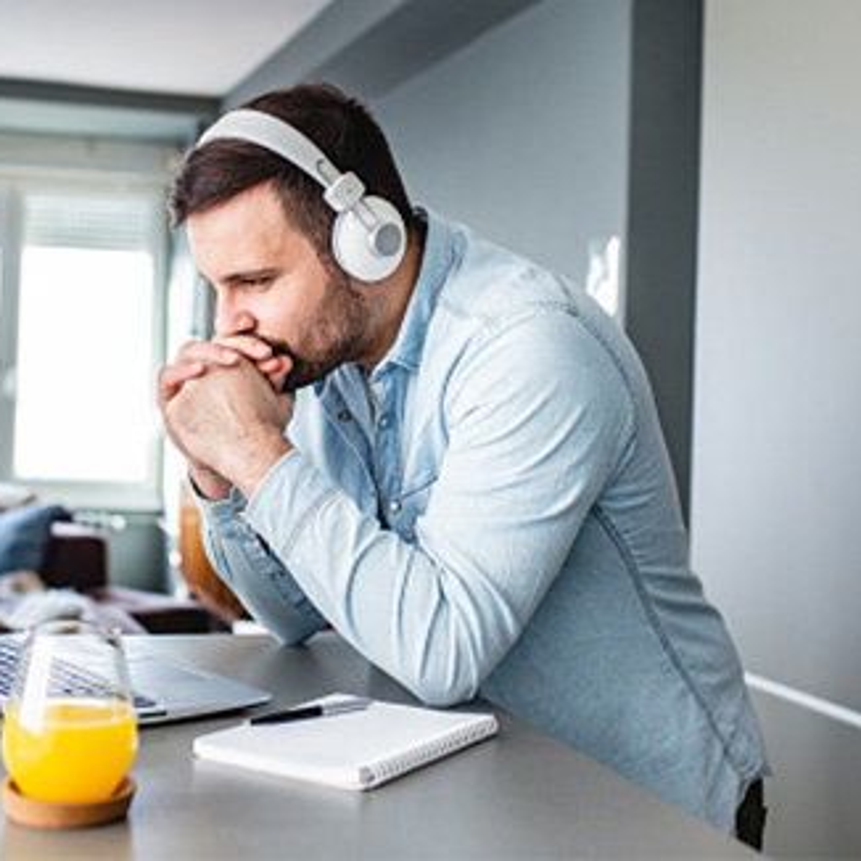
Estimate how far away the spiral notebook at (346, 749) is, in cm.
96.1
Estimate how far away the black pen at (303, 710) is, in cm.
106.2
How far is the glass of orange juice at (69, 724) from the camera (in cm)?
80.1
